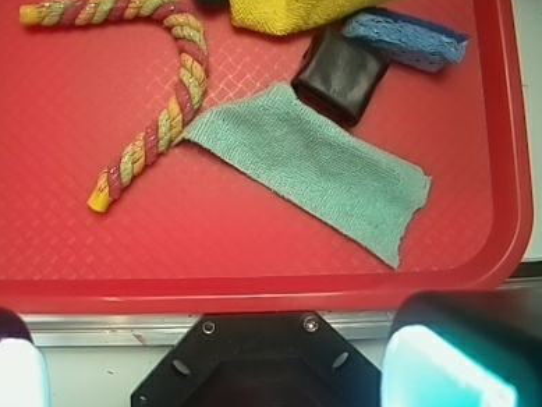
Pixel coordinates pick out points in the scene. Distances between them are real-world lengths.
Operator: So how far is point x=247, y=35 from point x=2, y=106?
Robot: A straight line from point x=247, y=35 to point x=2, y=106 would be 168 mm long.
Operator: What is the distance between the camera and point x=205, y=280?
Robot: The distance between the lens and point x=205, y=280 is 286 mm.
Operator: need distance point x=50, y=95 to point x=413, y=278
Robot: Straight-line distance, point x=50, y=95 to point x=413, y=278: 257 mm.
Operator: Estimate how far from the lens point x=50, y=95 is.
Robot: Along the camera's viewing axis, point x=50, y=95 is 278 mm out.
